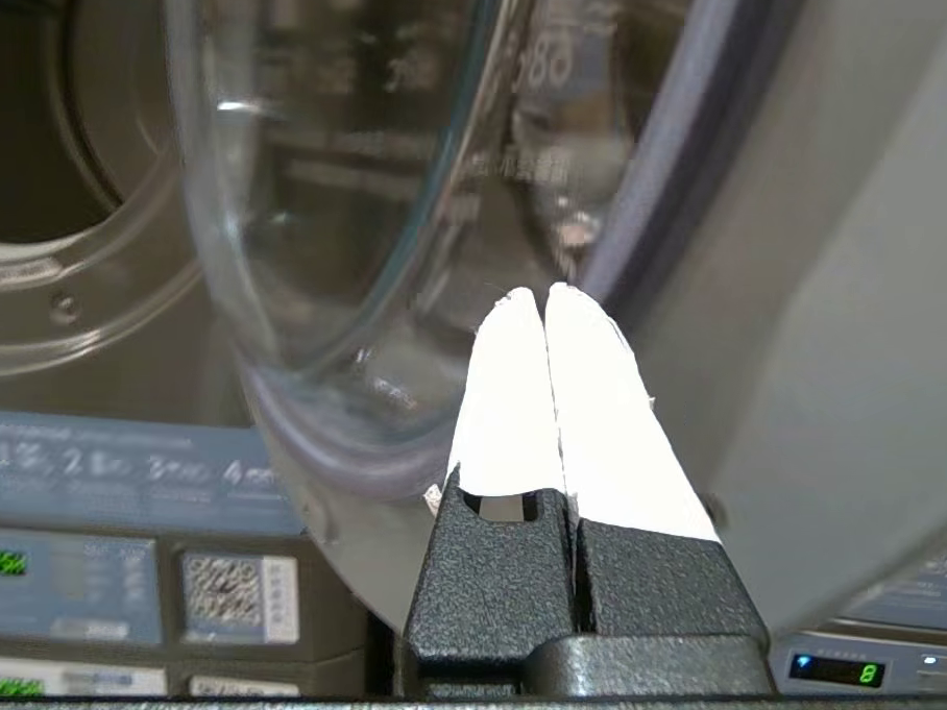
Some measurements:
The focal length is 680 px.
Q1. Please work out how wide the square QR code sticker seen at (240, 588) is. (in cm)
A1. ~9.8 cm.

Q2. Estimate the camera's range to the square QR code sticker seen at (240, 588). (in cm)
A2. ~58.8 cm.

